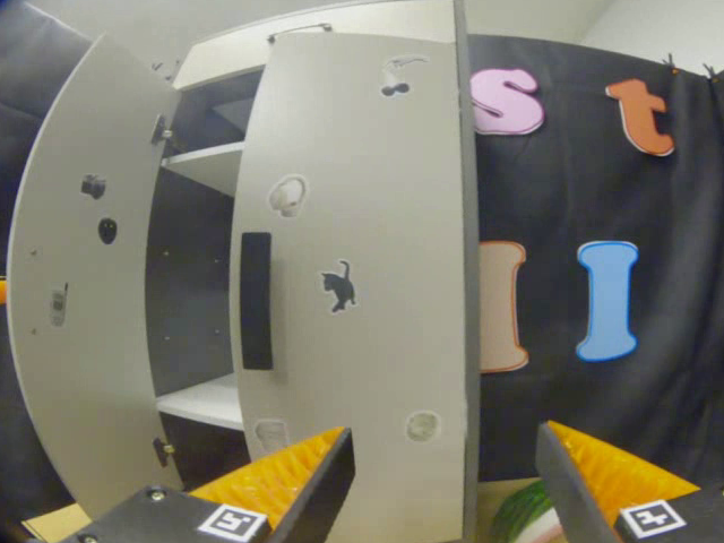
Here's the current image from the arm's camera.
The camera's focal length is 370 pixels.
Of the spot at pixel 651,247 and the cabinet at 329,24, which has the smaller depth?
Answer: The cabinet at 329,24
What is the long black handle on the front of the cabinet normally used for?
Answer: Opening and closing the door
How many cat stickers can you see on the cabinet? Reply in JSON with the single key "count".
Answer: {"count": 1}
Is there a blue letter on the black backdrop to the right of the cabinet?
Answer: Yes, there is a blue letter on the black backdrop.
